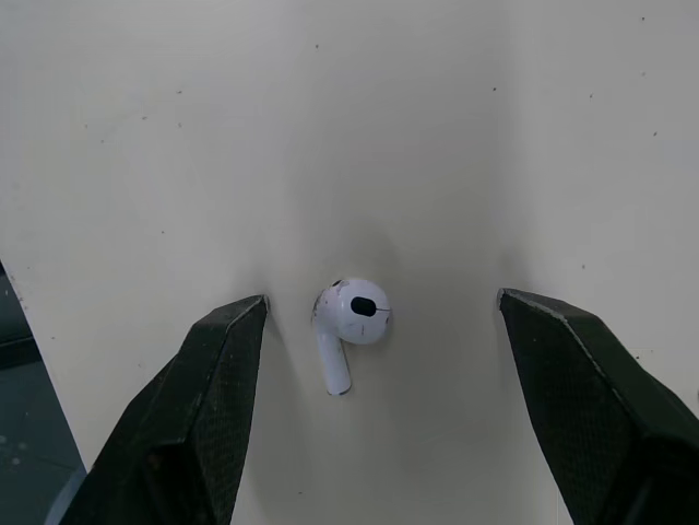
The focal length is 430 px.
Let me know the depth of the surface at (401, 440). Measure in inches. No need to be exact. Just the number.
4
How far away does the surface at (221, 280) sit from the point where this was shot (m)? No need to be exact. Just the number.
0.10
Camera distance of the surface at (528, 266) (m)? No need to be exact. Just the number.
0.11
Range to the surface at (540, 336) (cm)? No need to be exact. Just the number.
8
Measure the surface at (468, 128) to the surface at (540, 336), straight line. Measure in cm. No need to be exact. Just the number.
5
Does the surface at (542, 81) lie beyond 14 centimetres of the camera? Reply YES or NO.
NO
